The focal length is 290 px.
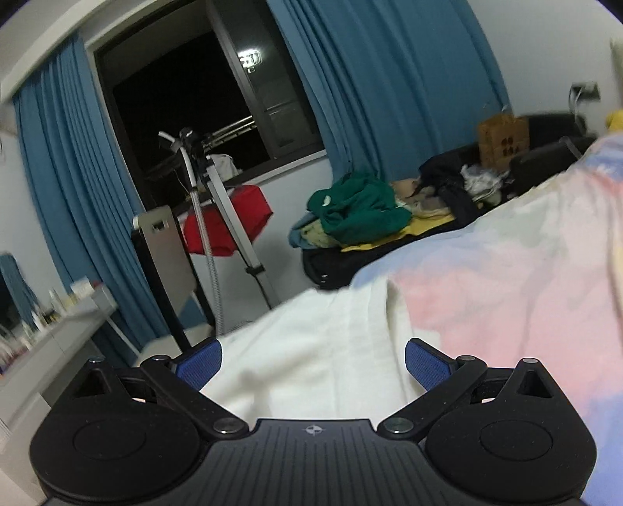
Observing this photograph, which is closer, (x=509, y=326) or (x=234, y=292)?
(x=509, y=326)

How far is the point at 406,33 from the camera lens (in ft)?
3.91

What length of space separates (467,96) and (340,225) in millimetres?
1225

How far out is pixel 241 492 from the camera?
1.69 inches

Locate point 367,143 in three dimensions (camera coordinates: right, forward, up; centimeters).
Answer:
(27.6, 142.8, 69.5)

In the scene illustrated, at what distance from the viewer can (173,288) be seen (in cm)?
93.3

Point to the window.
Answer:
(175, 97)

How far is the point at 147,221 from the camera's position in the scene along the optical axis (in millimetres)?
841

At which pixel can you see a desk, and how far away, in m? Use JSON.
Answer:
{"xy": [78, 323], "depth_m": 1.124}

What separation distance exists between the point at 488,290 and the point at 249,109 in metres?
1.67

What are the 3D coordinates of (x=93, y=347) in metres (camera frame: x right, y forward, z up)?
(-1.511, 1.498, -0.503)

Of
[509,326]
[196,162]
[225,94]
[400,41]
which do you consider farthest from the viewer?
[225,94]

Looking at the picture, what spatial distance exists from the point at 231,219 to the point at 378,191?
64.5 cm

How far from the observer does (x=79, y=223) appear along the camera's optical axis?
4.494 feet

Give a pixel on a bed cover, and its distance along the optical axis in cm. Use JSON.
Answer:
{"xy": [506, 292], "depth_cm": 31.8}

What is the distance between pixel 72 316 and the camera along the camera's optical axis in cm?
109.8

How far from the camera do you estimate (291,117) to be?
154.3 cm

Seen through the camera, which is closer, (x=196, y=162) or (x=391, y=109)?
(x=196, y=162)

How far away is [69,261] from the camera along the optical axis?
56.24 inches

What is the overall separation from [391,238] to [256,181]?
2.686 ft

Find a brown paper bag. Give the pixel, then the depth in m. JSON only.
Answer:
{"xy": [502, 138], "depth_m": 1.197}
